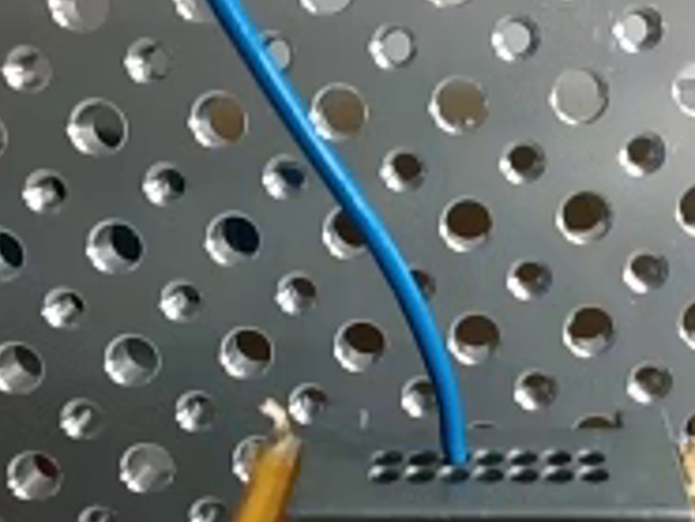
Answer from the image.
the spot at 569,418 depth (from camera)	19.7 centimeters.
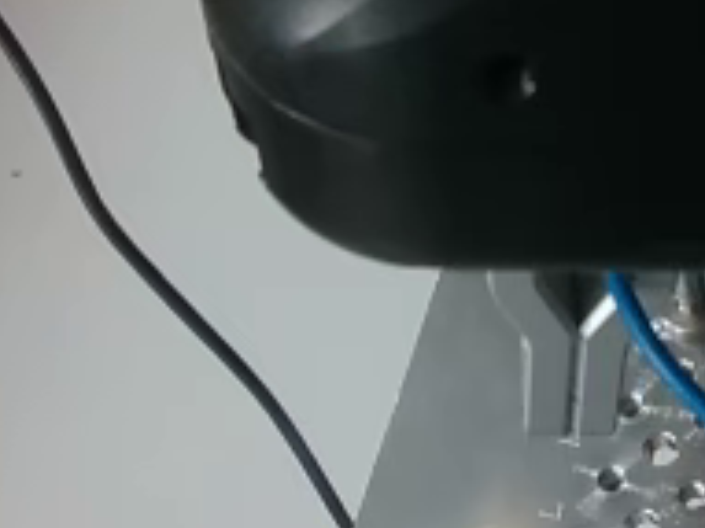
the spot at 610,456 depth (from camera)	26.8 centimeters.
